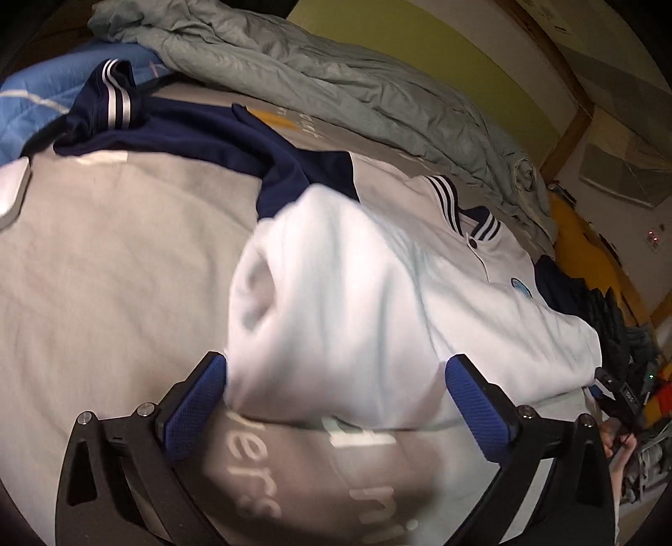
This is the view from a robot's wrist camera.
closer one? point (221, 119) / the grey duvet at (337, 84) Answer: Point (221, 119) is closest.
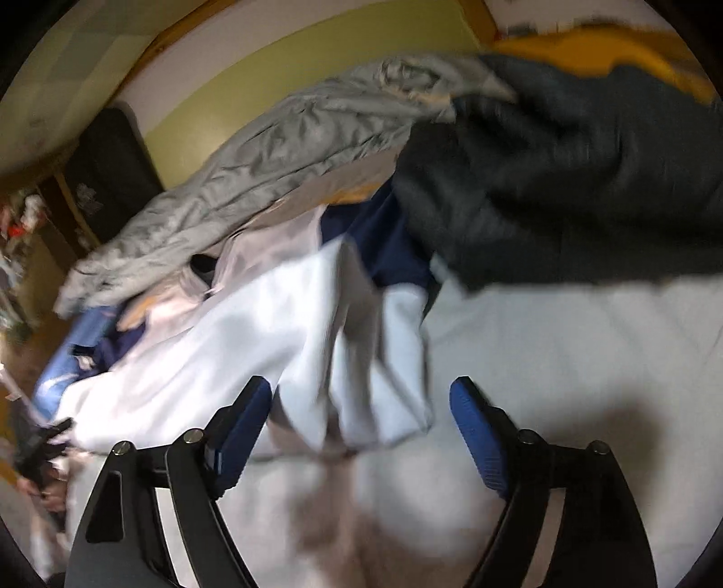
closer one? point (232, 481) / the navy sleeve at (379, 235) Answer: Point (232, 481) is closest.
